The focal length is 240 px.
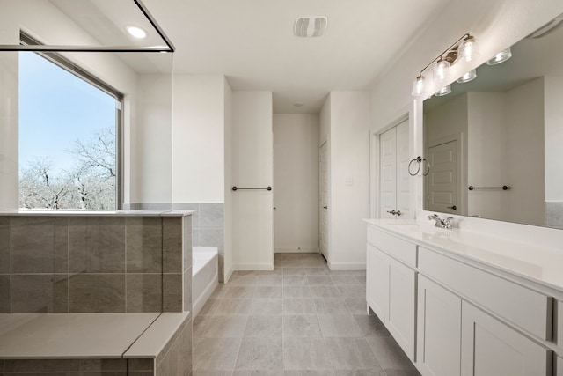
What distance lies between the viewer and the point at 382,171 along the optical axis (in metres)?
3.23

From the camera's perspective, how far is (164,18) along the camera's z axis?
199cm

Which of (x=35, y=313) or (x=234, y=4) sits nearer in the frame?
(x=35, y=313)

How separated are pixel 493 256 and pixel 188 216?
1419 mm

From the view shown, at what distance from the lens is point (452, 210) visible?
1722mm

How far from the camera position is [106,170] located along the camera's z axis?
139 centimetres

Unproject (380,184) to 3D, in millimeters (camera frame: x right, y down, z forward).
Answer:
(1360, -48, 3271)

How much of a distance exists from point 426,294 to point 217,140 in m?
2.55

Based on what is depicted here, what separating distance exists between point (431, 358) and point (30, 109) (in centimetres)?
250

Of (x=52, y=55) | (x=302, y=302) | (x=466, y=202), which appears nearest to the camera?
(x=52, y=55)

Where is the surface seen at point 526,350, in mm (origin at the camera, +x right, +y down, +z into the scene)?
(779, 515, 757)

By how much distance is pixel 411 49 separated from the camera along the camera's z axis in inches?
92.0

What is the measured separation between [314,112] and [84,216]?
389 centimetres

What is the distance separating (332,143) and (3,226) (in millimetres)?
3224

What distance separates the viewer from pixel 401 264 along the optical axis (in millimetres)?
1576

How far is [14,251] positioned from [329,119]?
11.0ft

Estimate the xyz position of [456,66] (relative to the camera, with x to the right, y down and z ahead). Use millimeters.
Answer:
(1245, -862, 1689)

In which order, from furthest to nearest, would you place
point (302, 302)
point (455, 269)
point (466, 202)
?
point (302, 302), point (466, 202), point (455, 269)

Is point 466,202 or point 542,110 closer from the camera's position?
point 542,110

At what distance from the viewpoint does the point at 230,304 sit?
7.95 feet

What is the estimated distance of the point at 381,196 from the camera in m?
3.23

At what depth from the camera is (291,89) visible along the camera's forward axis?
3357 mm

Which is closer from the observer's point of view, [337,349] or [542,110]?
[542,110]
